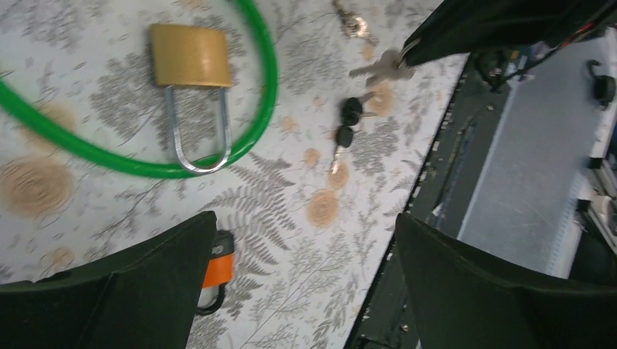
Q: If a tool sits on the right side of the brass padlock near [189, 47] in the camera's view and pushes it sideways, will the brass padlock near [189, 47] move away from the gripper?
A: yes
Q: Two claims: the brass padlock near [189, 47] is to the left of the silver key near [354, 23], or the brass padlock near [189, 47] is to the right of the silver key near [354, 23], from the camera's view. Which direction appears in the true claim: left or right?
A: left
